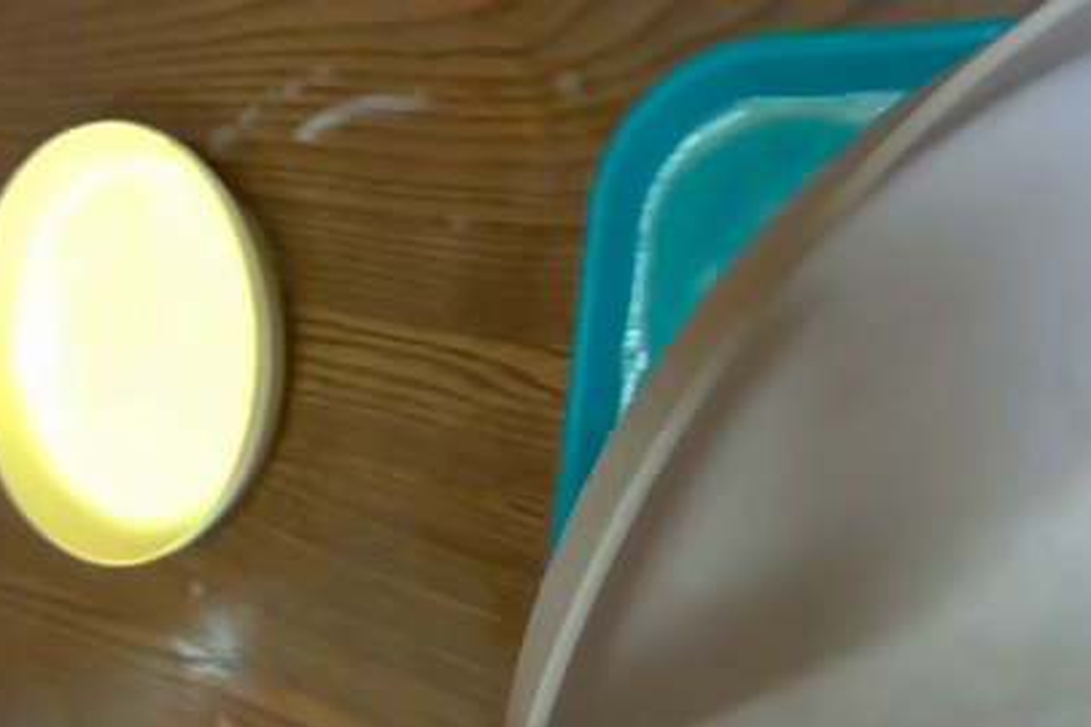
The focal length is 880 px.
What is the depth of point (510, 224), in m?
0.302
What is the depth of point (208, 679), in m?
0.396
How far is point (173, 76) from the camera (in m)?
0.367
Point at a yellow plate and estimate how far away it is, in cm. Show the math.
Location: (127, 343)
Opposite edges: (106, 122), (142, 563)
Size in the image = √((142 − 106)² + (563 − 122)²) = 442 px
Actual size ≈ 18.3 cm
Depth = focal length × actual size ÷ size in the image = 880 × 18.3 ÷ 442 = 36.4 cm
